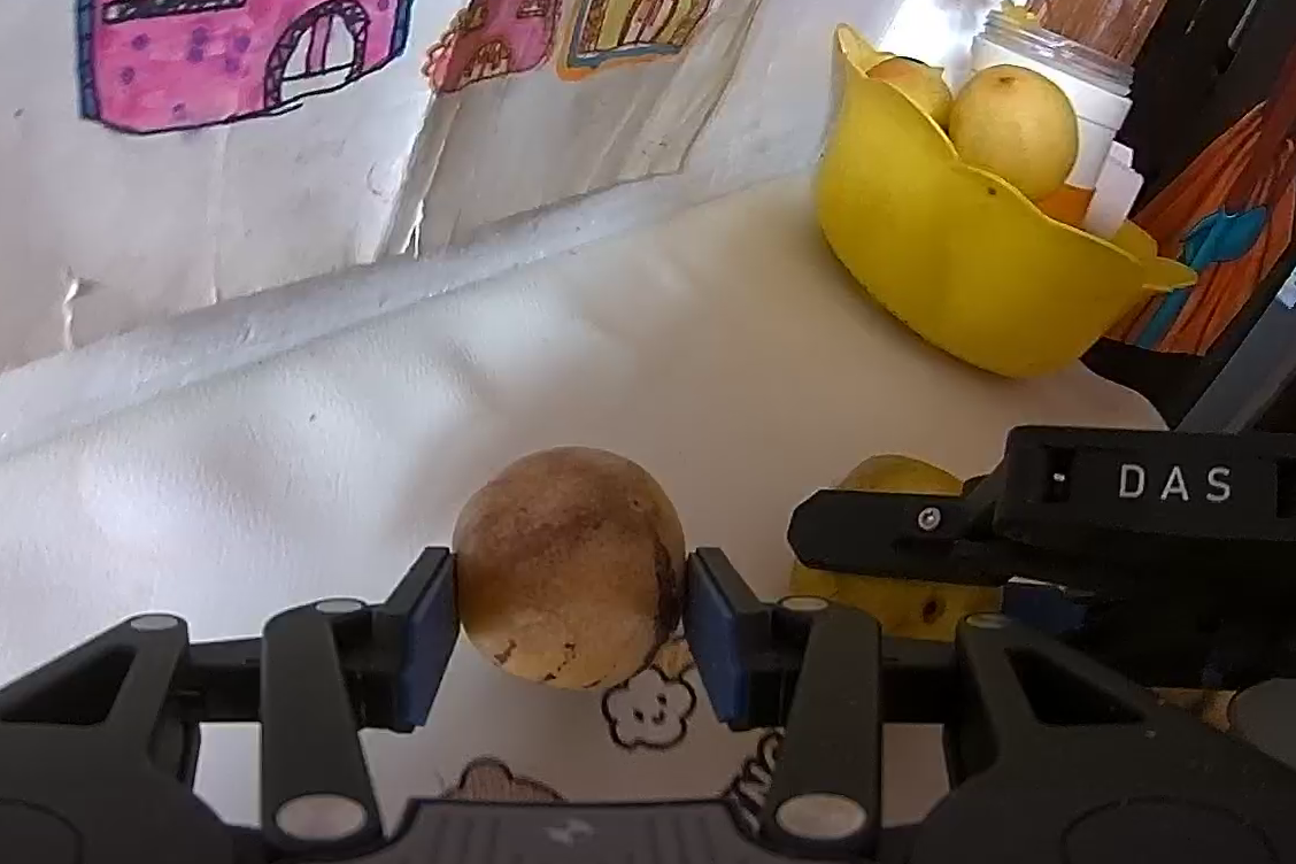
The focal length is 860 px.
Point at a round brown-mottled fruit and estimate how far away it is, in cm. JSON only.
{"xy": [570, 564], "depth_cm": 13.6}
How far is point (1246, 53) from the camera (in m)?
0.587
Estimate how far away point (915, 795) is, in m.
0.184
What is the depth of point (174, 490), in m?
0.171
